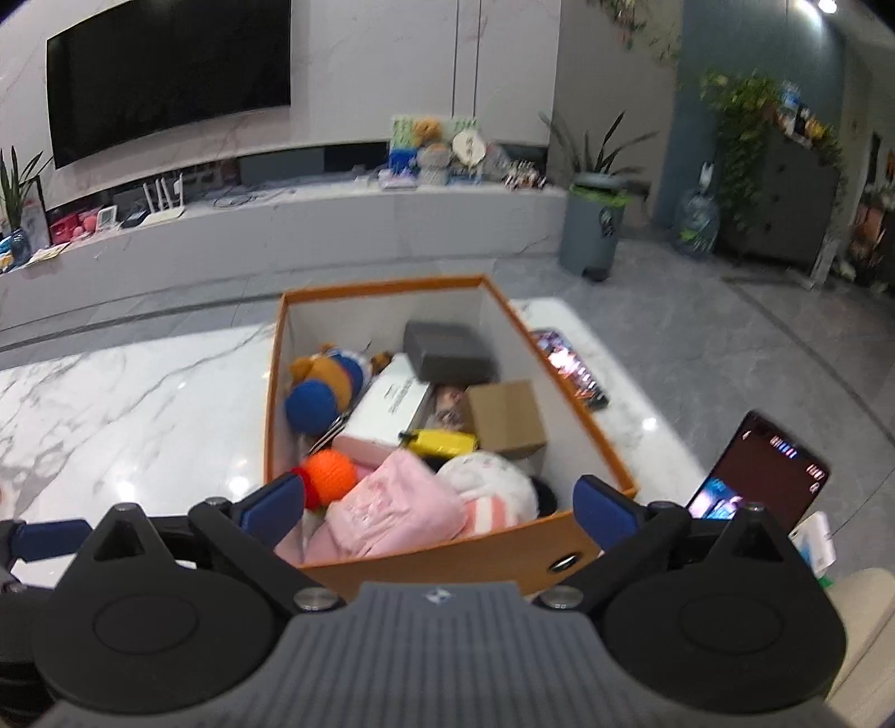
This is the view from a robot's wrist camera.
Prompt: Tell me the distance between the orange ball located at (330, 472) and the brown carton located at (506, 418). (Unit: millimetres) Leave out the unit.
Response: 145

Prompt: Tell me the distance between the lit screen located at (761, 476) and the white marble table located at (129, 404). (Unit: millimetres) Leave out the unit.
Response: 623

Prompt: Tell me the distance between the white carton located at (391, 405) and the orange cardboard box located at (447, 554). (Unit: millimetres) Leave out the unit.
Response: 182

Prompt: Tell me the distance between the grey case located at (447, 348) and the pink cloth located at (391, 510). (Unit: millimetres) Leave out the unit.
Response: 200

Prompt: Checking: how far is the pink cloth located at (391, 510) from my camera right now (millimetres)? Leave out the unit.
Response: 244

